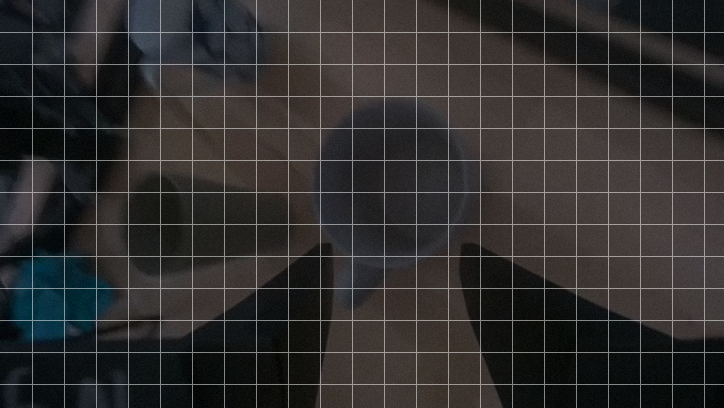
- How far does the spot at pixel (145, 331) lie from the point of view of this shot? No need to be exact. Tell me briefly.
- Maybe 0.46 meters.
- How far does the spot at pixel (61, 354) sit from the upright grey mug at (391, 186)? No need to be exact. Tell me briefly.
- Roughly 0.29 meters.
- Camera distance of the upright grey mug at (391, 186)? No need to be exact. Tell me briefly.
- It's roughly 0.32 meters from the lens.
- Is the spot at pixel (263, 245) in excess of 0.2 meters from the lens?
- yep
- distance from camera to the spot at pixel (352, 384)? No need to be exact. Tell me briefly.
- 0.33 meters, roughly.
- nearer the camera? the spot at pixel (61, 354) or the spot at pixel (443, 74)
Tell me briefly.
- The spot at pixel (61, 354) is closer to the camera.
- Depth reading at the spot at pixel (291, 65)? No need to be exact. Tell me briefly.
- It's 0.38 meters away.
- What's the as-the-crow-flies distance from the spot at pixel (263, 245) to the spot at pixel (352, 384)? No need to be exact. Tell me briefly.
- Estimated: 0.15 meters.
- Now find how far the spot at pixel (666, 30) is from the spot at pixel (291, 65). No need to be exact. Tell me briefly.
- roughly 0.30 meters
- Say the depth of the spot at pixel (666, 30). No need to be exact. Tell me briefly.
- 0.24 meters or so.
